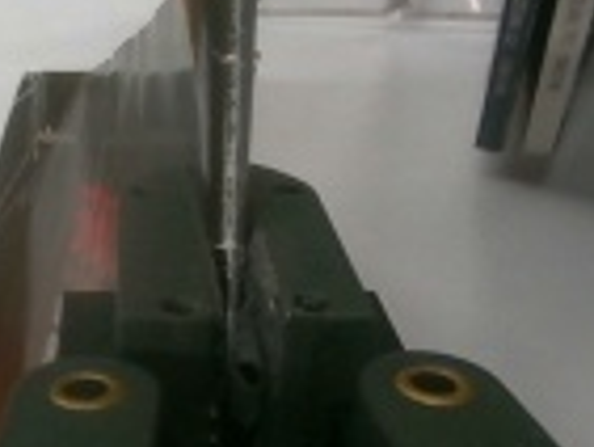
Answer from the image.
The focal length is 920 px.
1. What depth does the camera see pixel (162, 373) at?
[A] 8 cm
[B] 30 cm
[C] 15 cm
A
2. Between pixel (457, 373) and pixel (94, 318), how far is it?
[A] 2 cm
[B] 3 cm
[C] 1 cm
B
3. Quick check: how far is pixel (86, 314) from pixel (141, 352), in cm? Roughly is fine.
1 cm
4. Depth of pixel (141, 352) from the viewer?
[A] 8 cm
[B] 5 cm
A
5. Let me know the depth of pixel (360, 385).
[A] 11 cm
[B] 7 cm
B
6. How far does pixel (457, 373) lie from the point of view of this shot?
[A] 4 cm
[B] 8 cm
B
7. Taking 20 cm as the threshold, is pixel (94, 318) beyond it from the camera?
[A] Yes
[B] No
B
